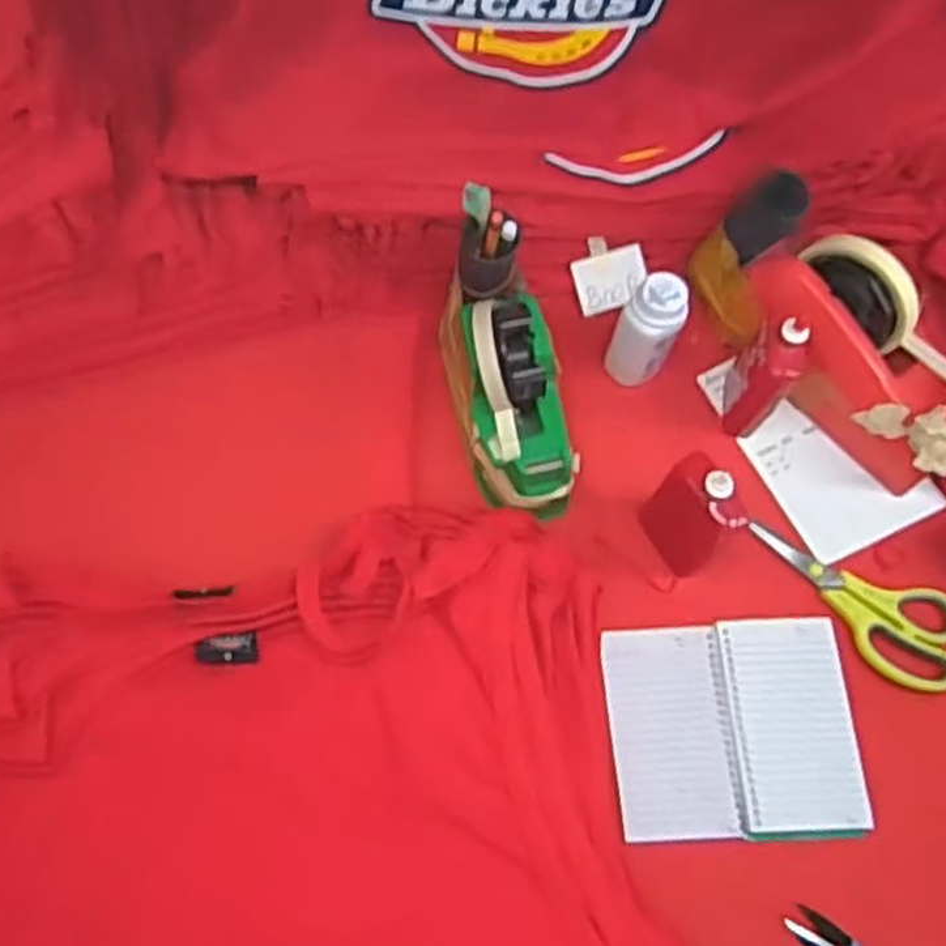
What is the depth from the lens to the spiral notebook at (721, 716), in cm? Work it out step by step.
Edge pixels: (609, 731), (855, 731)
Actual size parallel to the image plane: about 16.1 cm
Size in pixels = 855 - 609 = 246 px
Focal length: about 950 px
Distance = focal length * actual size / size in pixels = 950 * 16.1 / 246 = 62.2 cm
